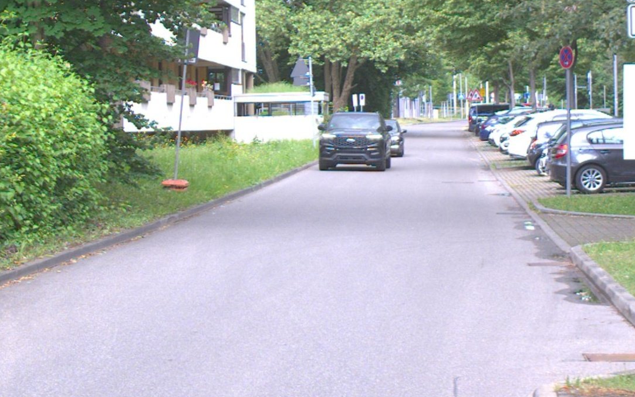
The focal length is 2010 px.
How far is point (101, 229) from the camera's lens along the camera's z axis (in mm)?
25167

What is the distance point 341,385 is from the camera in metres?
12.3

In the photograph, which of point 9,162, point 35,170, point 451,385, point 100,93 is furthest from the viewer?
point 100,93

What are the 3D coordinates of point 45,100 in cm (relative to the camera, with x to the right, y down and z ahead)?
(-308, -111, 2267)

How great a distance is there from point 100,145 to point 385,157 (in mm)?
34875

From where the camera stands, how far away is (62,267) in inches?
822

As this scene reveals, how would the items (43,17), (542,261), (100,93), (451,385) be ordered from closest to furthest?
1. (451,385)
2. (542,261)
3. (100,93)
4. (43,17)

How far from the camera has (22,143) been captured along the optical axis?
2062 centimetres

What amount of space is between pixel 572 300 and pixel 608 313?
1.50 m

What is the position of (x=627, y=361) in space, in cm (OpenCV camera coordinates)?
(210, 109, 1368)

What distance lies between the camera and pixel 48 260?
2098 cm

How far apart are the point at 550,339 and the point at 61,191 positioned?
30.6 ft

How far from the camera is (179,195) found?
116 feet

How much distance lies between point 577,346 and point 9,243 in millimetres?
7871

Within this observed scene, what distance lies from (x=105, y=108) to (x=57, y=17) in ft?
9.40

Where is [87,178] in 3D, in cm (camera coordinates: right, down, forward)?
(-277, -23, 2418)

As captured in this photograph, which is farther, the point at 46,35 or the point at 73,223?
the point at 46,35

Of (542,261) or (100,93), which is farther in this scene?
(100,93)

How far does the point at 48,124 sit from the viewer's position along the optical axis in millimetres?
22398

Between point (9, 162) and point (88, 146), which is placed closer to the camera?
point (9, 162)

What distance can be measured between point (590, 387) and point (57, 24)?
17544mm

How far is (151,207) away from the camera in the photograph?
31.6m

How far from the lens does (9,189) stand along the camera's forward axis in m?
20.4
